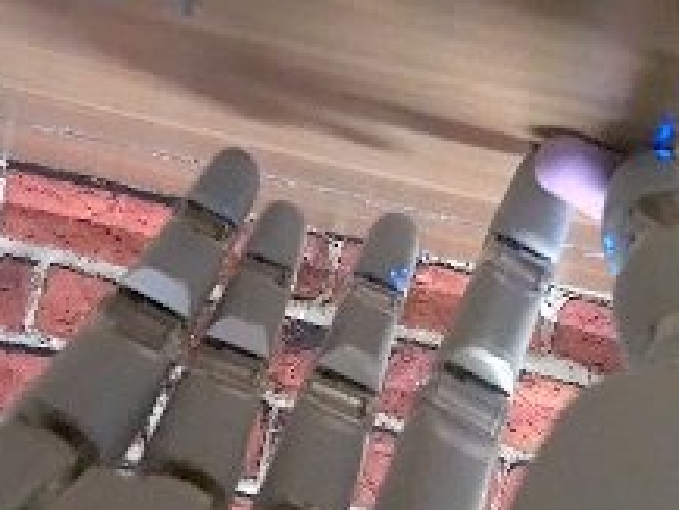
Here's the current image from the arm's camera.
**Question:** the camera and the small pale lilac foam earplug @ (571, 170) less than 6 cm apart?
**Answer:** No.

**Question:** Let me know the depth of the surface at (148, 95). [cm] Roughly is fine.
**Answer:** Roughly 20 cm.

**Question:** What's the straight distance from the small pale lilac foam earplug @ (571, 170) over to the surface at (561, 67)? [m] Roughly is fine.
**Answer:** Just about 0.03 m.

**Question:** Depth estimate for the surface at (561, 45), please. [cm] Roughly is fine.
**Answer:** The surface at (561, 45) sits about 10 cm away.

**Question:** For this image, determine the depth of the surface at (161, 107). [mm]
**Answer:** 214 mm from the camera.

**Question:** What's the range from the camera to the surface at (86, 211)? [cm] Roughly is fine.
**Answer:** Close to 61 cm.

